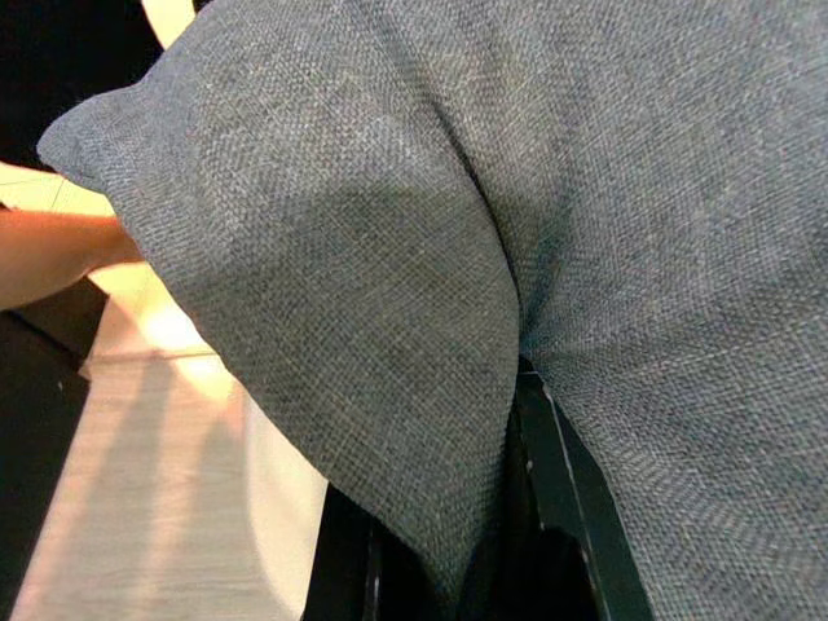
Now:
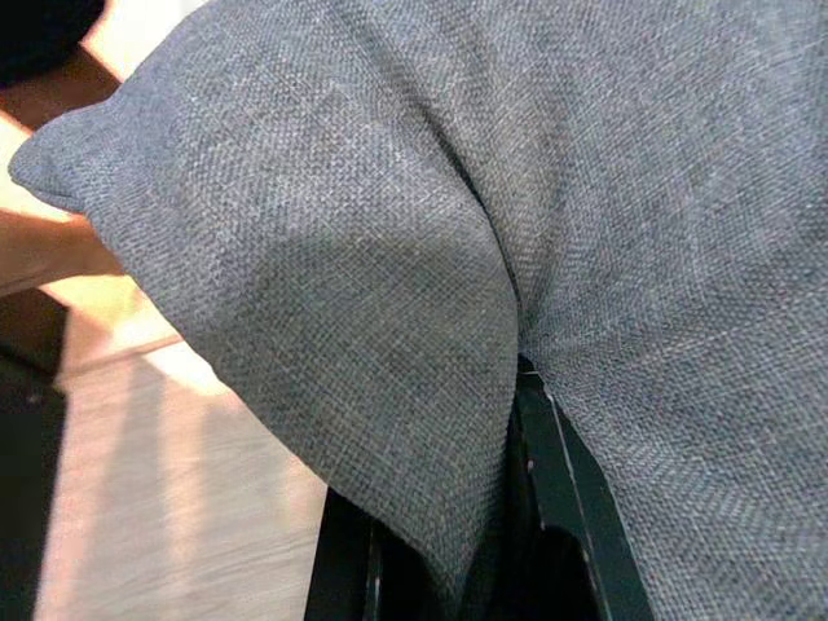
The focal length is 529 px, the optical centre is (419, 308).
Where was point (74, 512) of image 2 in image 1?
[72, 496]
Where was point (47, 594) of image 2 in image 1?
[35, 566]
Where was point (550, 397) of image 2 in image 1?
on the gripper
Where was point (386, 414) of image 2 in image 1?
moved
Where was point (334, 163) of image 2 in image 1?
moved
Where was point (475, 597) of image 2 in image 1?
on the gripper
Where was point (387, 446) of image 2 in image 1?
moved
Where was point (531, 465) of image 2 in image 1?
on the gripper
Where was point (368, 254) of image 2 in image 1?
moved
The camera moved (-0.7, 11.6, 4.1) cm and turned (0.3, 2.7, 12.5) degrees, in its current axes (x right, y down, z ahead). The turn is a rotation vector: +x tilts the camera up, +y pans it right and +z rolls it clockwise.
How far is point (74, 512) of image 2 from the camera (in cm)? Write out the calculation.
Same point in image 1: (72, 496)
Lens distortion: small
Corrected for the turn = (72, 496) rotated by (-0.3, -2.7, -12.5) degrees = (86, 581)
Disparity in y = 581 - 512 = 69 px
Pixels from centre = 581 - 308 = 273 px
Depth = (focal length · move down - pixels from centre · move ahead) / disparity = (529 · 11.6 - 273 · 4.1) / 69 = (6136.4 - 1119.3) / 69 = 5017.1 / 69 = 72.7 cm
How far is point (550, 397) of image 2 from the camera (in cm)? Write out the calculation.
Same point in image 1: it moves with the camera, so can't triangulate
Depth by eye ≈ 8.2 cm
